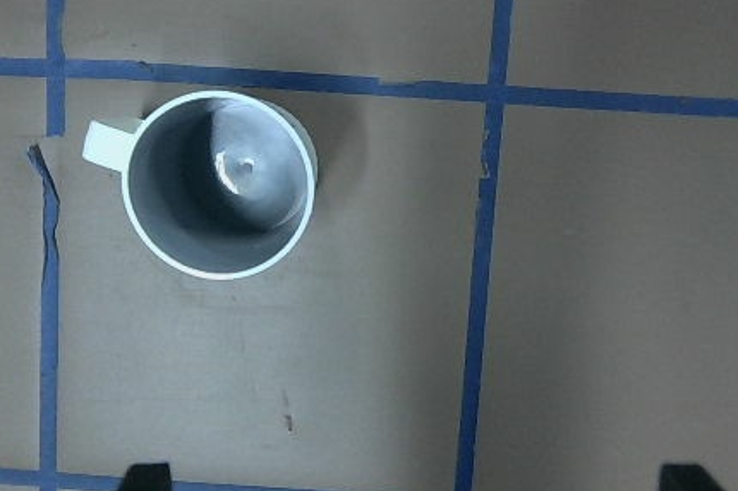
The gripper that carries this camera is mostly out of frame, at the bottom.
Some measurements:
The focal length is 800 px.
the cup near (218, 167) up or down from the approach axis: up
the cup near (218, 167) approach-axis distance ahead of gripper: 28.6 cm
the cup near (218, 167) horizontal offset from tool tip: left 8.6 cm
